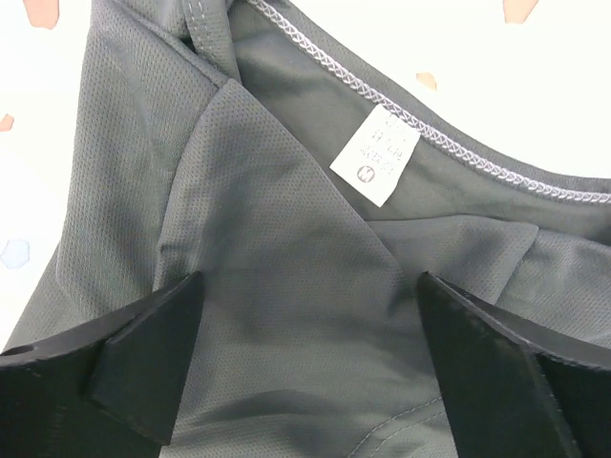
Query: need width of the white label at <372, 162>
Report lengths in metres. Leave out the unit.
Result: 0.031
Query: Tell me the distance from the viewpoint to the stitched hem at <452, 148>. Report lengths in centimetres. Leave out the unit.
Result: 14.5
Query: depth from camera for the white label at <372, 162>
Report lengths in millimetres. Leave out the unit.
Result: 146
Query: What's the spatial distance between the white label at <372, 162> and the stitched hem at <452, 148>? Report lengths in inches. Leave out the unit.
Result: 1.2
